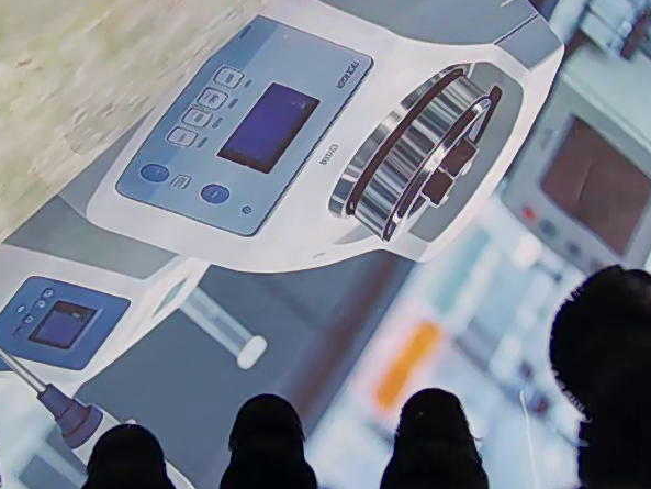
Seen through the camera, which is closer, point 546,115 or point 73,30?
point 73,30

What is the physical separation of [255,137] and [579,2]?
2.196 ft

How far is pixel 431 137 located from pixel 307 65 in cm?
19.0

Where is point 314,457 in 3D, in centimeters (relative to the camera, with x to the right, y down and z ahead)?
(-1.4, 21.8, 61.9)

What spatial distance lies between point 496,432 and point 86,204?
1.726ft

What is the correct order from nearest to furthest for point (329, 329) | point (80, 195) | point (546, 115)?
1. point (80, 195)
2. point (329, 329)
3. point (546, 115)

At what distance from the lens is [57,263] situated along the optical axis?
57.1 centimetres

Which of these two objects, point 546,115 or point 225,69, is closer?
point 225,69

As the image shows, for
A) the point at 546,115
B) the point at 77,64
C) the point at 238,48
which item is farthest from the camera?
the point at 546,115

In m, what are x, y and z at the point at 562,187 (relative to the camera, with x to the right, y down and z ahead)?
(0.329, -0.081, 0.892)

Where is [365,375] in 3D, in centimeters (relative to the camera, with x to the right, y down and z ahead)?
(4.0, 14.3, 66.8)

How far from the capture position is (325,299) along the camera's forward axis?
26.56 inches

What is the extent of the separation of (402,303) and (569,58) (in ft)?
1.784

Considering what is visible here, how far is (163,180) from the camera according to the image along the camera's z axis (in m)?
0.643

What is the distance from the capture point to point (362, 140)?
76.8cm

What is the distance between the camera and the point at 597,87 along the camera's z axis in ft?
3.273

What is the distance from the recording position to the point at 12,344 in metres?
0.536

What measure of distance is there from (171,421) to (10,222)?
242 mm

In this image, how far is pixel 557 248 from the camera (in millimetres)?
849

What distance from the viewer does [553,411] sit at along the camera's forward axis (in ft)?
2.507

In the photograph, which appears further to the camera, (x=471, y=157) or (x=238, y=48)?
(x=471, y=157)

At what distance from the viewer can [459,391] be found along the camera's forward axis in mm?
714

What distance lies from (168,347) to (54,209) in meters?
0.184
